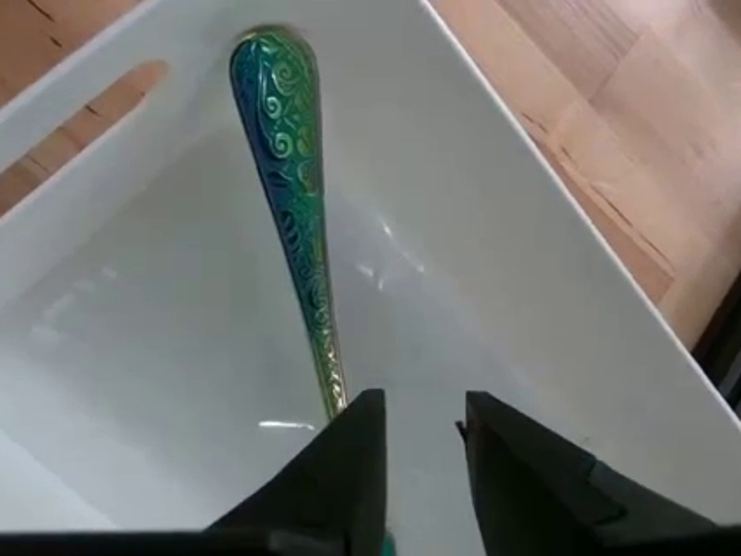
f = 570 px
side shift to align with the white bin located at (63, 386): left: 10 cm
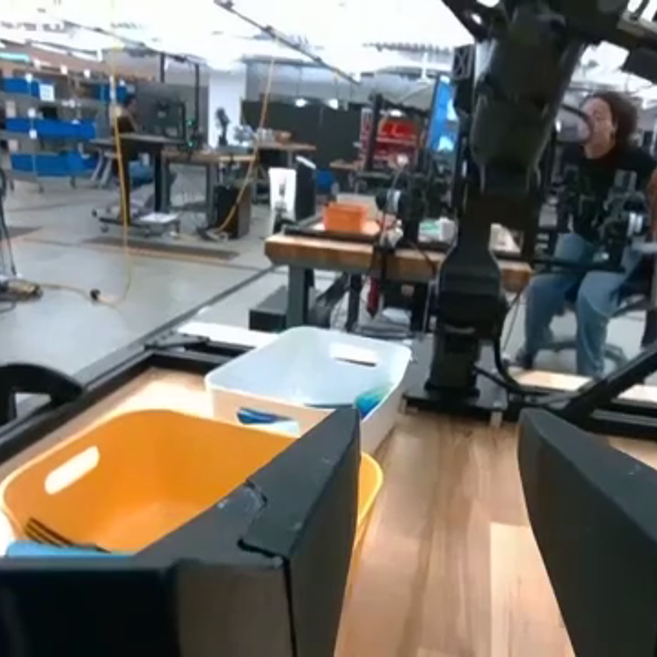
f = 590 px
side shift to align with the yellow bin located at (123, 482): left: 21 cm
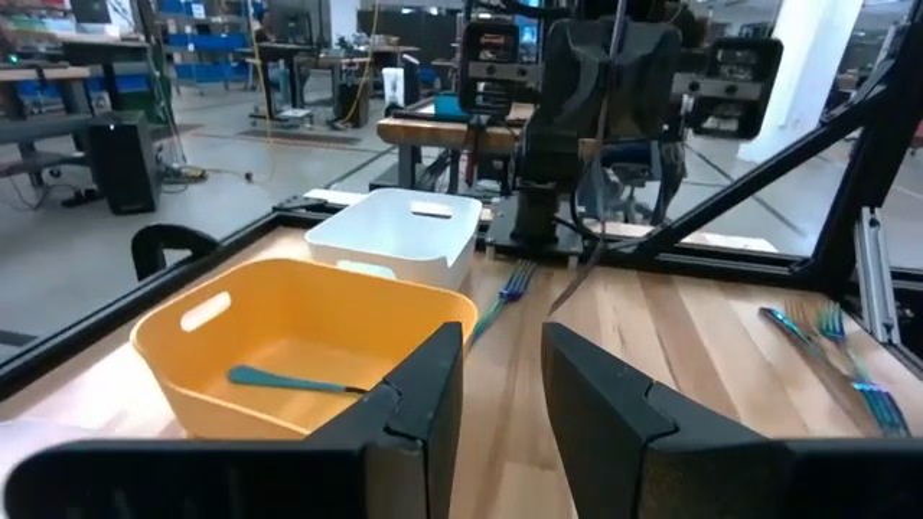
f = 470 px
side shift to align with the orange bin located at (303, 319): left: 15 cm
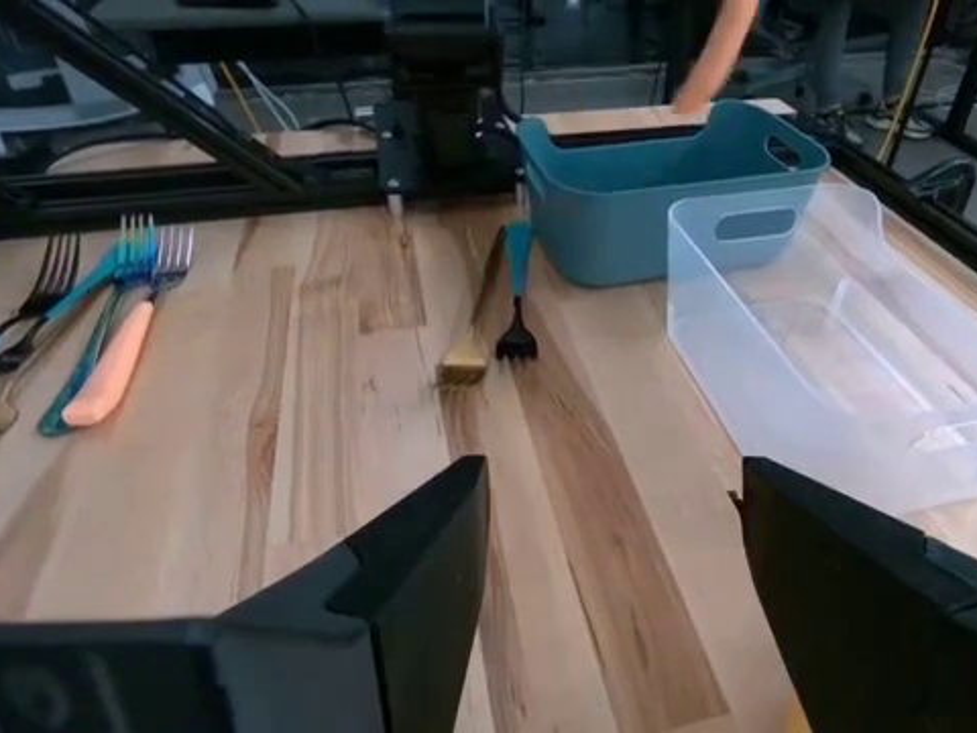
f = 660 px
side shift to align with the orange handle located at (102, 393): left: 26 cm
